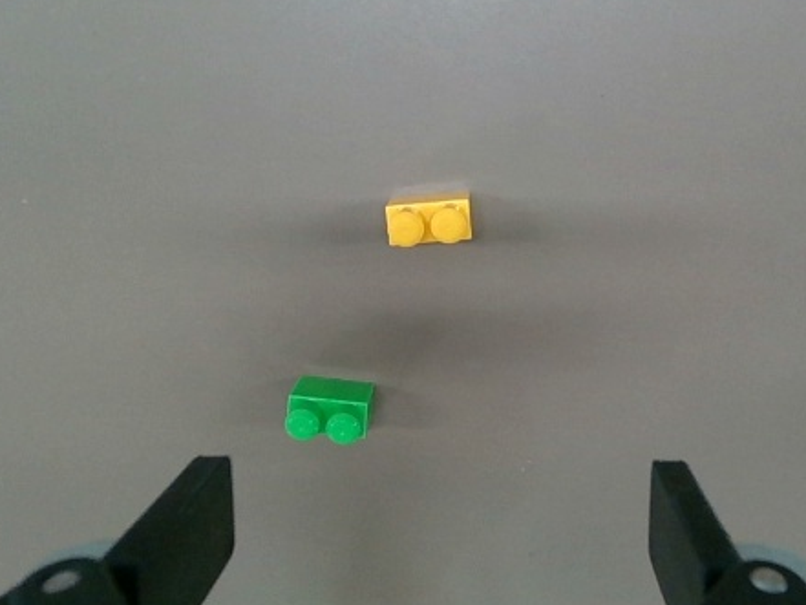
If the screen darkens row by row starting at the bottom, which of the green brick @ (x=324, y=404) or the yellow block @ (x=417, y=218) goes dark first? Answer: the green brick
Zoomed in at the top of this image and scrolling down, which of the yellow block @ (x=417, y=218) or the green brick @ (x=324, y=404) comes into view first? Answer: the yellow block
